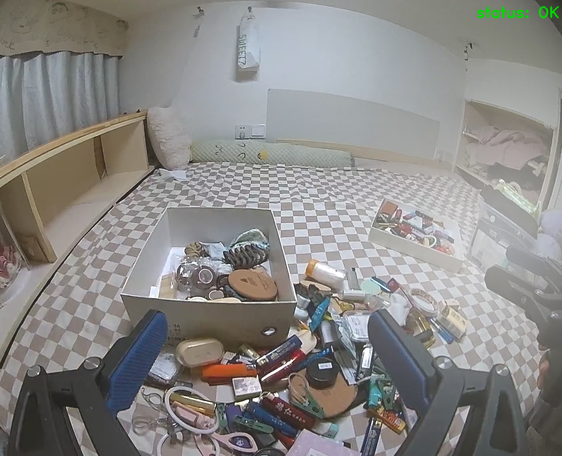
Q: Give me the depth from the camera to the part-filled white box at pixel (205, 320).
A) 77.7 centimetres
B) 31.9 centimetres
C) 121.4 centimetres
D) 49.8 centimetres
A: B) 31.9 centimetres
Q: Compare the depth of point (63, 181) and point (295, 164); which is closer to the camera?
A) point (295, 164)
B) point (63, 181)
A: B) point (63, 181)
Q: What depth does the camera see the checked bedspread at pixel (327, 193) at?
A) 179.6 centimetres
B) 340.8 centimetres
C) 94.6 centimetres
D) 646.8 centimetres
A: C) 94.6 centimetres
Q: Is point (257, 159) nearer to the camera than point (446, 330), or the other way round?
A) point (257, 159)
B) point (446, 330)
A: B) point (446, 330)
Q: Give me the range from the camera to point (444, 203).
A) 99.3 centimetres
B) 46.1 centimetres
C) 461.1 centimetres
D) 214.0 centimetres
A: A) 99.3 centimetres
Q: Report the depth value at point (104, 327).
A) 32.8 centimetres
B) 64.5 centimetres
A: A) 32.8 centimetres
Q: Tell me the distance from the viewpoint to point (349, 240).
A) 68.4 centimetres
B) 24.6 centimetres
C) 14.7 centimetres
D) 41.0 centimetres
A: A) 68.4 centimetres
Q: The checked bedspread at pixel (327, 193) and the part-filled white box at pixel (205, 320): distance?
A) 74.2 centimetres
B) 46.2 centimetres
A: A) 74.2 centimetres
